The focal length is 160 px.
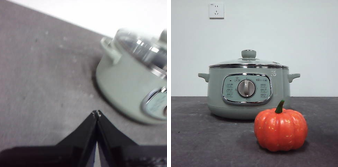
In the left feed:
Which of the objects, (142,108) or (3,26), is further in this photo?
(3,26)

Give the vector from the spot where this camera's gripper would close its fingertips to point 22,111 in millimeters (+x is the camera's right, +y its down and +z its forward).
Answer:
(-119, 24, 161)

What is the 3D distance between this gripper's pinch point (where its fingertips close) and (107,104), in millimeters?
264

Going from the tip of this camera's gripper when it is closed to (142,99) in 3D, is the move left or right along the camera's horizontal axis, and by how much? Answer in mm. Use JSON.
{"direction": "right", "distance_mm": 112}

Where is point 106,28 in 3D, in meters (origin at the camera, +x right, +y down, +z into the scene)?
(0.117, -0.281, 0.805)

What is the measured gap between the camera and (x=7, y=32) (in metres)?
0.478

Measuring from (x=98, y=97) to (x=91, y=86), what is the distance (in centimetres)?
4.2

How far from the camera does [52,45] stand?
520 millimetres

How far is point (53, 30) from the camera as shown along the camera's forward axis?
616 millimetres

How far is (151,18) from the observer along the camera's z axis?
791mm

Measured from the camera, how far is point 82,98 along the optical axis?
0.376 m

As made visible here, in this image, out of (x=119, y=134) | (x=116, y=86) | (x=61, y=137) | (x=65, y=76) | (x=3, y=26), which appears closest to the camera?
(x=119, y=134)

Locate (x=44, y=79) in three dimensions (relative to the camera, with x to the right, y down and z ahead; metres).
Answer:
(-0.092, -0.010, 0.381)

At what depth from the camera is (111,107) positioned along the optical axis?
1.279 ft

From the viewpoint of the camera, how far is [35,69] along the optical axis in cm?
39.7

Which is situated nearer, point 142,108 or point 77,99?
point 142,108

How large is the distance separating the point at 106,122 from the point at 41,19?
0.635 meters

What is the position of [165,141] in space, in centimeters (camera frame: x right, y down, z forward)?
(19.2, 13.7, 35.8)

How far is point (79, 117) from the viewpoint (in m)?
0.327

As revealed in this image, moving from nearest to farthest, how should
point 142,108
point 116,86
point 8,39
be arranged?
point 142,108 < point 116,86 < point 8,39

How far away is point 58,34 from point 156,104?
0.445 meters

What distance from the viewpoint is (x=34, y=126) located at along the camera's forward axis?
278 mm

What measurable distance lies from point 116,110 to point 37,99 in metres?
0.187

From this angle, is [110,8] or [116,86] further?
[110,8]

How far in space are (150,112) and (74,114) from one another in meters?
0.158

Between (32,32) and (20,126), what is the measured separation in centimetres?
36.0

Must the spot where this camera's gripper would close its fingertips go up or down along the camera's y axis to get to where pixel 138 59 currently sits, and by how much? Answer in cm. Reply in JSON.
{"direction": "up", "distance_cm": 7.4}
